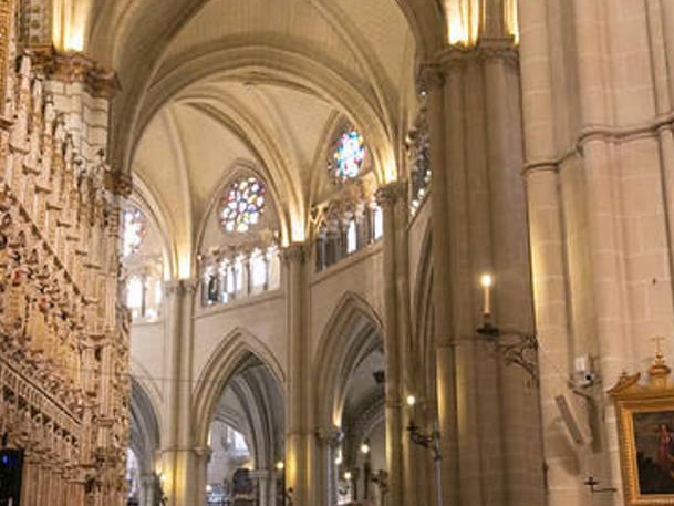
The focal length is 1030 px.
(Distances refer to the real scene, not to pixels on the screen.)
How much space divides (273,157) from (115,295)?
40.1 feet

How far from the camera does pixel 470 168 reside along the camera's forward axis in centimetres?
1759

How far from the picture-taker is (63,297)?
672 inches

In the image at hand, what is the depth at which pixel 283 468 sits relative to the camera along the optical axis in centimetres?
3610

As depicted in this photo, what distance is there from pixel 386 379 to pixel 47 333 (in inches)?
469

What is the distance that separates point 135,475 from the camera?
40.4m

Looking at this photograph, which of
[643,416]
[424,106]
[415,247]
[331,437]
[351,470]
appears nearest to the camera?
[643,416]

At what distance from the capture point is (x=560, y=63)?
1027 cm

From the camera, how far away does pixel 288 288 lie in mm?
32503

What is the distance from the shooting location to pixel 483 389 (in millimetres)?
16564

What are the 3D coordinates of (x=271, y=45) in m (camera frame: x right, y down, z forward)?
(-1.77, -5.51, 27.83)

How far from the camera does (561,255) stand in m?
9.93

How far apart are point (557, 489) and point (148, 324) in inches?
1104

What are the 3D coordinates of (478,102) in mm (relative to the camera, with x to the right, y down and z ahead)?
(2393, -2555, 18061)

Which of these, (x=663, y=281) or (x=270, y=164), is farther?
(x=270, y=164)

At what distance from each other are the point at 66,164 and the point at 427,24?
718cm

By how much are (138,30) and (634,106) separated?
54.0 ft

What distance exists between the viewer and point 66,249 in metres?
17.6

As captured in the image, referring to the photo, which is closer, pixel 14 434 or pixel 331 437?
pixel 14 434

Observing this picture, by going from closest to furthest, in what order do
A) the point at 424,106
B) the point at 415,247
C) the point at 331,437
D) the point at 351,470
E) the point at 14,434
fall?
the point at 14,434
the point at 424,106
the point at 415,247
the point at 331,437
the point at 351,470

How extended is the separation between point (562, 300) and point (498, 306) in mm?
6691

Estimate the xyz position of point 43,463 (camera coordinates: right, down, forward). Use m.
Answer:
(-4.43, 3.18, 15.13)

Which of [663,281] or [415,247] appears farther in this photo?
[415,247]
